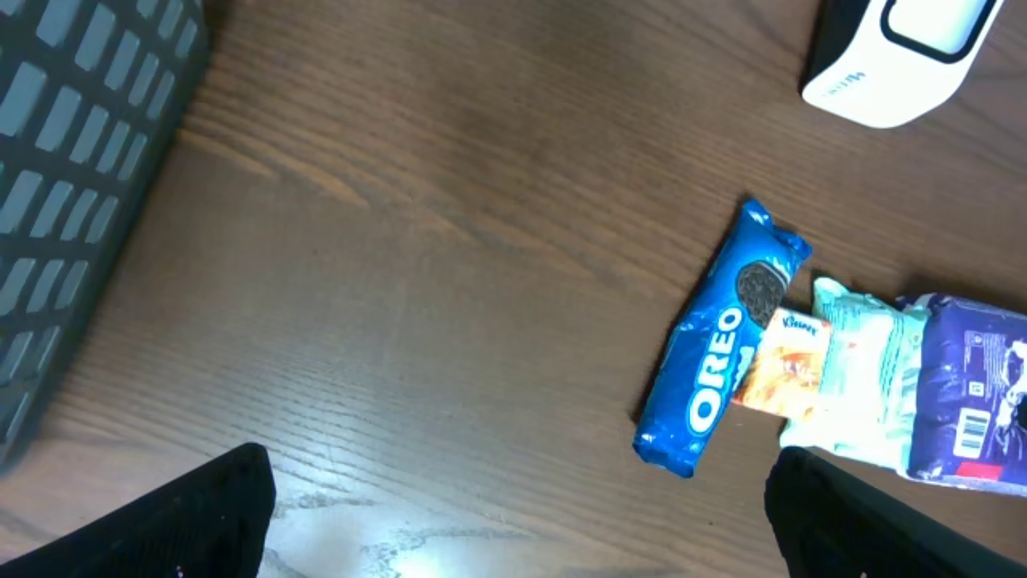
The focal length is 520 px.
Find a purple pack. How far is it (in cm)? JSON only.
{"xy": [968, 455], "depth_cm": 34.7}
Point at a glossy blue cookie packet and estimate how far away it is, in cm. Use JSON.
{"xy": [714, 339], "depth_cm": 34.9}
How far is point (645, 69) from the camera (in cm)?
37.6
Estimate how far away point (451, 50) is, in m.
0.355
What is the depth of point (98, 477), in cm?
31.6
